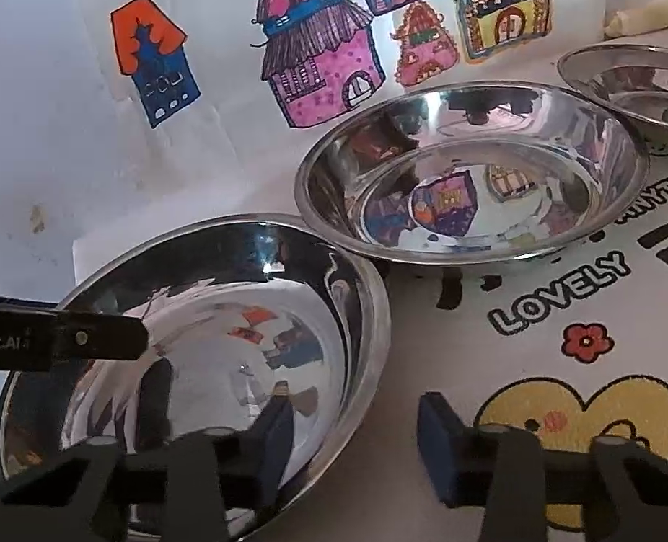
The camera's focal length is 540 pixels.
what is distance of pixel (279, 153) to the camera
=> 0.346 m
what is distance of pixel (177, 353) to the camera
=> 0.211 m
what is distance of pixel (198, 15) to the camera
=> 0.295 m
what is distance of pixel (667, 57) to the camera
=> 0.295 m
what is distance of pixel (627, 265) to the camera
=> 0.209 m
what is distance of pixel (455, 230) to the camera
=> 0.241 m
